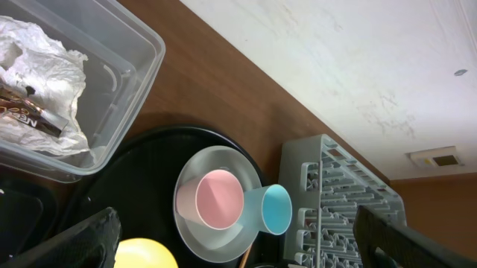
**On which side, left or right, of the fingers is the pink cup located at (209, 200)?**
left

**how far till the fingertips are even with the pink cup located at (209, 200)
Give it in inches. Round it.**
around 7 inches

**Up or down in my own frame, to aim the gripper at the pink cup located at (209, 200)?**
down

